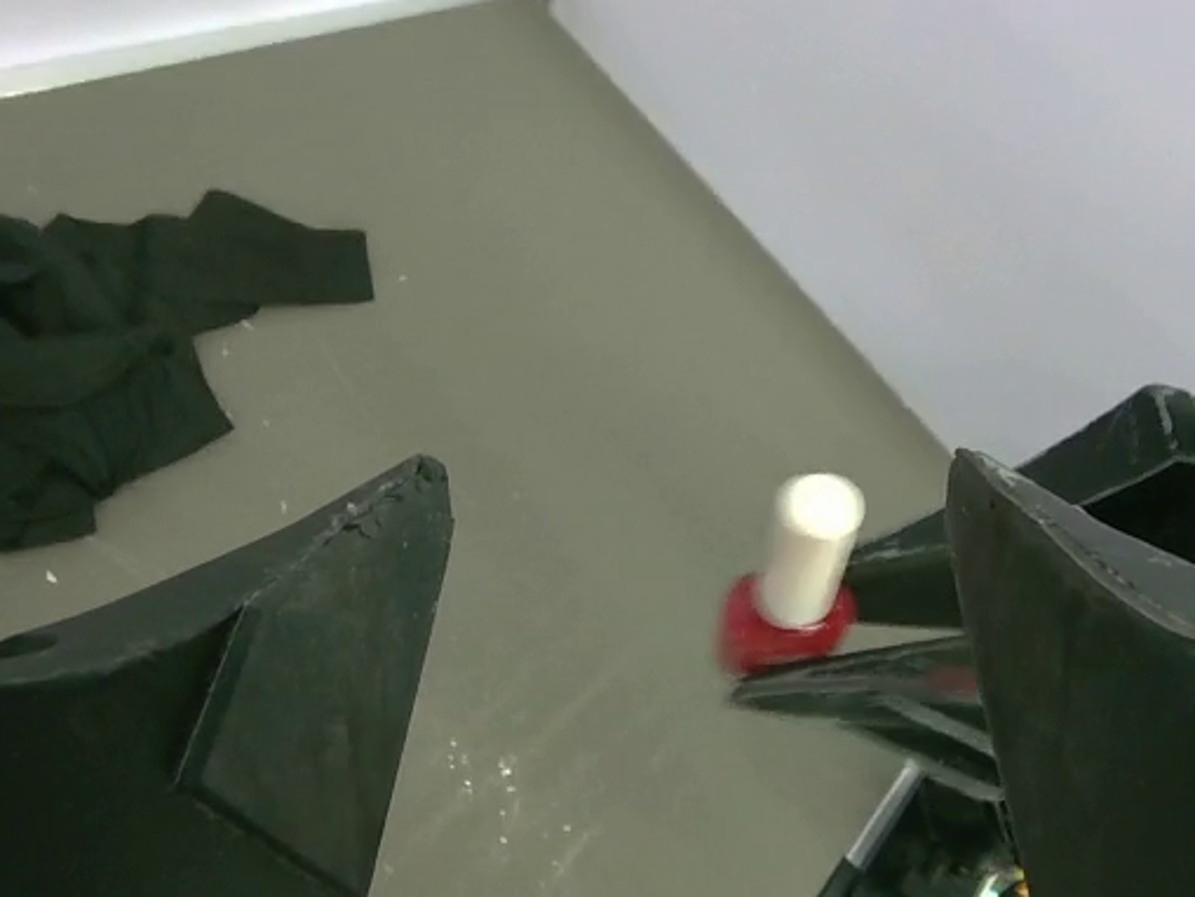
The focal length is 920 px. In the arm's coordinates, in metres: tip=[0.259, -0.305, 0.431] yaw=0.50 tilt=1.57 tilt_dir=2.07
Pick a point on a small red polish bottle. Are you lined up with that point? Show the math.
Small red polish bottle: pixel (787, 611)
Going straight down, the gripper lands at: (309, 888)
Gap right in the image: about 0.048 m
Gap up in the image: about 0.007 m
Image right, in the arm's axes = (cos(yaw), sin(yaw)) = (cos(0.50), sin(0.50)) = (0.878, 0.479)
Image up, in the arm's axes = (-sin(yaw), cos(yaw)) = (-0.479, 0.878)
Move = gap right * image right + gap up * image up = 0.048 * (0.878, 0.479) + 0.007 * (-0.479, 0.878) = (0.039, 0.029) m
Target = tip + move = (0.259, -0.305) + (0.039, 0.029) = (0.298, -0.276) m
Length of the move = sqrt(0.039^2 + 0.029^2) = 0.049 m
Lined up (within 0.02 m)? 0.049 >= 0.02, so no
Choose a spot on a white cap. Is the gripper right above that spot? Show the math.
White cap: pixel (820, 508)
Going straight down, the gripper lands at: (309, 888)
Gap right in the image: about 0.037 m
Gap up in the image: about 0.013 m
Image right, in the arm's axes = (cos(yaw), sin(yaw)) = (cos(0.50), sin(0.50)) = (0.878, 0.479)
Image up, in the arm's axes = (-sin(yaw), cos(yaw)) = (-0.479, 0.878)
Move = gap right * image right + gap up * image up = 0.037 * (0.878, 0.479) + 0.013 * (-0.479, 0.878) = (0.026, 0.029) m
Target = tip + move = (0.259, -0.305) + (0.026, 0.029) = (0.285, -0.276) m
Length of the move = sqrt(0.026^2 + 0.029^2) = 0.039 m
Lined up (within 0.02 m)? 0.039 >= 0.02, so no
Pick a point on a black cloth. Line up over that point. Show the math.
Black cloth: pixel (69, 388)
Going straight down, the gripper lands at: (309, 888)
Gap right in the image: about -0.176 m
Gap up in the image: about 0.189 m
Image right, in the arm's axes = (cos(yaw), sin(yaw)) = (cos(0.50), sin(0.50)) = (0.878, 0.479)
Image up, in the arm's axes = (-sin(yaw), cos(yaw)) = (-0.479, 0.878)
Move = gap right * image right + gap up * image up = -0.176 * (0.878, 0.479) + 0.189 * (-0.479, 0.878) = (-0.245, 0.082) m
Target = tip + move = (0.259, -0.305) + (-0.245, 0.082) = (0.014, -0.223) m
Length of the move = sqrt((-0.245)^2 + 0.082^2) = 0.258 m
Lined up before the move (within 0.02 m)? 0.258 >= 0.02, so no
